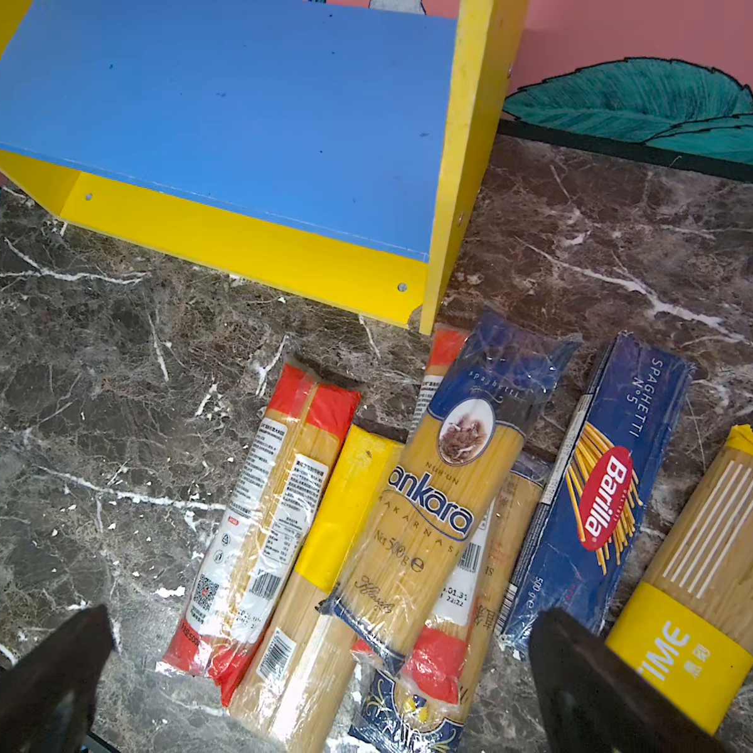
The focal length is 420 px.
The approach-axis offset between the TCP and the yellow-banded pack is 173 mm.
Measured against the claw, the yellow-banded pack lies right.
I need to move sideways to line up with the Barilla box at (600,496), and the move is 230 mm right.
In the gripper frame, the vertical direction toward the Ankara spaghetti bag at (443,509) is down.
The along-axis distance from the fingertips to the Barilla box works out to 202 mm.
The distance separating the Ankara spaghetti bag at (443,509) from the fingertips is 250 mm.
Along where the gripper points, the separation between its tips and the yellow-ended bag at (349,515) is 235 mm.
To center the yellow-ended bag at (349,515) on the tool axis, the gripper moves 33 mm right and 183 mm down.
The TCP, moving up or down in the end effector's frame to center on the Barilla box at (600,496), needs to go 136 mm down.
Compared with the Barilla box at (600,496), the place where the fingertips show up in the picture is lower.
